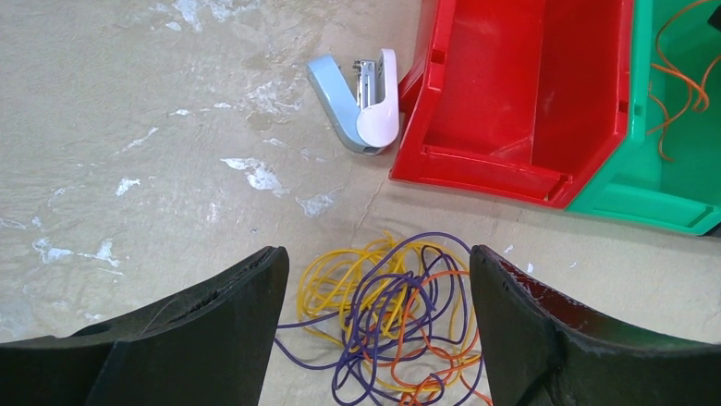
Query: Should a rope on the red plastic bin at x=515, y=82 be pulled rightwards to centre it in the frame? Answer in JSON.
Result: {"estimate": "no"}
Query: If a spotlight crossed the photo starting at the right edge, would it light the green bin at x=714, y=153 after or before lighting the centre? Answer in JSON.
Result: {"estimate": "before"}
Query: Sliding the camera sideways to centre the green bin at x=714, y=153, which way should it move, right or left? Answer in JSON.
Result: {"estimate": "right"}
